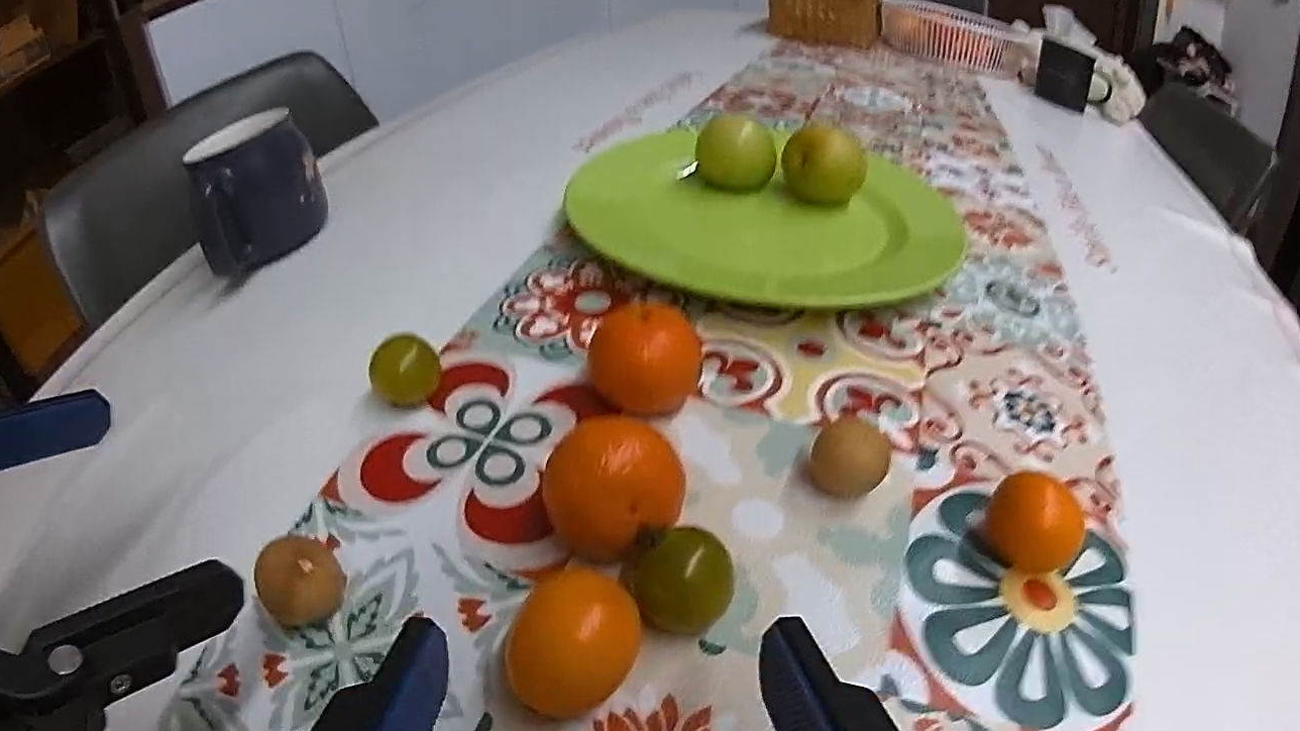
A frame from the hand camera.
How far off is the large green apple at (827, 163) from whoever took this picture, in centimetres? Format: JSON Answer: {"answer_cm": 29.2}
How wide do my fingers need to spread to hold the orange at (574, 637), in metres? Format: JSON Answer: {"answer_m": 0.030}
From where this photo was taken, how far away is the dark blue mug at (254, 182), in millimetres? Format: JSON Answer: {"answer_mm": 300}
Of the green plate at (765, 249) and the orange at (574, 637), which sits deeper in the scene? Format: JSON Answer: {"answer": "green plate"}
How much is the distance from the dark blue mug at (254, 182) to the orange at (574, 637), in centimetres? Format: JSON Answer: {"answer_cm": 32.8}
